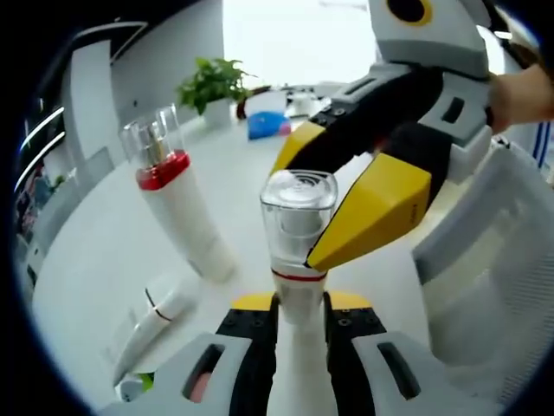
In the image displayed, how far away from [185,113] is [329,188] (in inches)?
105.40

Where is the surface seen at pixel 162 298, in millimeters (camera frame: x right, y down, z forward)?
(-124, 80, 125)

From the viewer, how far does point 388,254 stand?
7.34 inches

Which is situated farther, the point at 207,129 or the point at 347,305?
the point at 207,129

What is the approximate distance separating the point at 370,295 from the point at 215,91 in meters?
0.836

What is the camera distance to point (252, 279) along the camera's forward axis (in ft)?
0.578

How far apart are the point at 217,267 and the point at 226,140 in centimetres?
50.4

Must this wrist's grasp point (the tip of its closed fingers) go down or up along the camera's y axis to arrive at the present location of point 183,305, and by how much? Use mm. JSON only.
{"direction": "down", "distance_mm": 39}

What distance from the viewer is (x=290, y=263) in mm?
78

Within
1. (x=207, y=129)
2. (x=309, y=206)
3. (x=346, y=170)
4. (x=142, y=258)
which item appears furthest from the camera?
(x=207, y=129)

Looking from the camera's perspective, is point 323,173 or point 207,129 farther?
point 207,129

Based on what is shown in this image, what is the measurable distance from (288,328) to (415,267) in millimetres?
150

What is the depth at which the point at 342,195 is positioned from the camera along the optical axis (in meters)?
0.272

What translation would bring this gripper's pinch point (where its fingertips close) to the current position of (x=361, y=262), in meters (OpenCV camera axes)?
(0.074, 0.002, 0.059)

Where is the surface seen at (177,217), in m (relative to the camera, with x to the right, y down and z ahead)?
(-0.081, 0.003, 0.109)

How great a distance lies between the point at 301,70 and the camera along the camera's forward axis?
1.608 m

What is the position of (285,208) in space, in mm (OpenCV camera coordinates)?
(-3, -2, 65)

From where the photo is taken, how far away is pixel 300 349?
0.396 feet

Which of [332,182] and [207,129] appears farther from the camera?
[207,129]

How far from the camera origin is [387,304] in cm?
14.3

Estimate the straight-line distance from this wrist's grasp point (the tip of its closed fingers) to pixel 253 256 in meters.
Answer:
0.086

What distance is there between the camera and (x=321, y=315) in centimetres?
14.4

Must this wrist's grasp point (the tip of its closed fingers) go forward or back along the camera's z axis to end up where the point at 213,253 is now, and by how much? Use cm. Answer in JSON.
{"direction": "forward", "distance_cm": 2.2}

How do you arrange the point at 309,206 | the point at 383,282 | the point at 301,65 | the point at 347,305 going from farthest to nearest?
the point at 301,65 > the point at 383,282 > the point at 347,305 > the point at 309,206

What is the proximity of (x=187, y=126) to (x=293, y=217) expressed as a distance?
1298 millimetres

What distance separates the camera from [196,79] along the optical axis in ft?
1.882

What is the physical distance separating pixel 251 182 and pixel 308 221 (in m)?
0.271
